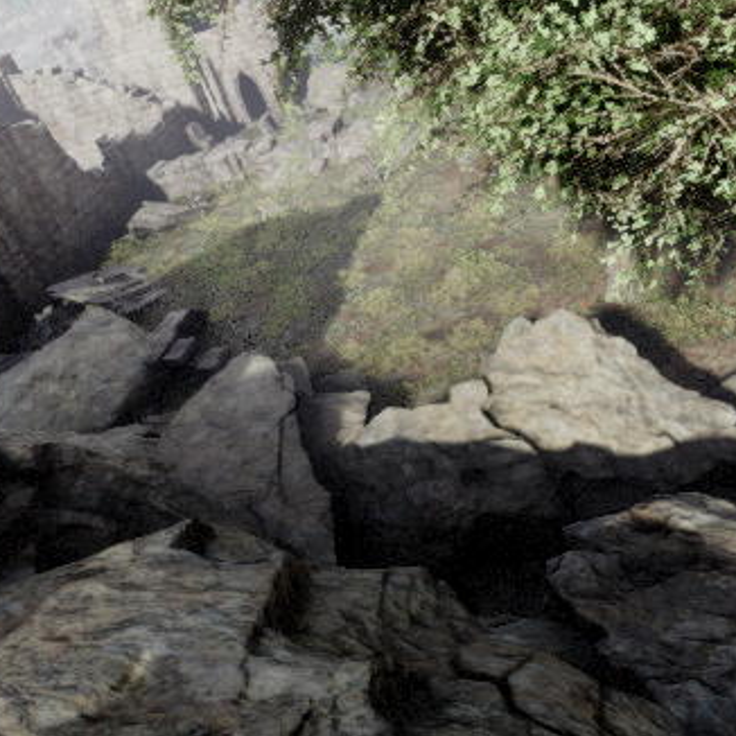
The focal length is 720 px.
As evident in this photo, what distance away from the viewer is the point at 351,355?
16.3 metres

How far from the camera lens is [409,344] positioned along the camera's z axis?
15.5 metres

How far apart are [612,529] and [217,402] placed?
9.07m

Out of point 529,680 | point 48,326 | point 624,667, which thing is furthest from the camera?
point 48,326

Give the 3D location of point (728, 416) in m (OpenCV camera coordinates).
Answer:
(4.32, 0.56, 9.38)

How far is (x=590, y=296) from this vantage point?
48.4ft

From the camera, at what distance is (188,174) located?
31569 mm

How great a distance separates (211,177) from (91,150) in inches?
440

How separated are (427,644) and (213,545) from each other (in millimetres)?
2593

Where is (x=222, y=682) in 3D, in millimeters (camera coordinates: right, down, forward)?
(-791, 1662, 3840)

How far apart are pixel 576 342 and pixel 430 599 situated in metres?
5.77

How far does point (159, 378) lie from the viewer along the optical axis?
717 inches

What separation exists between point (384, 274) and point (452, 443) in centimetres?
922

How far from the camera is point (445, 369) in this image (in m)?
14.5

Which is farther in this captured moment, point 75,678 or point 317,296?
point 317,296

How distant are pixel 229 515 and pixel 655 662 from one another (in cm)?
595

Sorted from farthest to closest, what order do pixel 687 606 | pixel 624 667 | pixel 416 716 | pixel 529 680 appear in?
pixel 687 606 → pixel 624 667 → pixel 529 680 → pixel 416 716

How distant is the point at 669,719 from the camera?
166 inches

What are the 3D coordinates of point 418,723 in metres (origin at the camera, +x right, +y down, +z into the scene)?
(0.24, 1.85, 3.90)

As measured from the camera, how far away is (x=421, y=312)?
16.6 metres

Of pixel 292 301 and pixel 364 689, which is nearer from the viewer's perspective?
pixel 364 689

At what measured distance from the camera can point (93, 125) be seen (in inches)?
1453

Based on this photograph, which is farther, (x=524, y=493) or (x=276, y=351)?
(x=276, y=351)
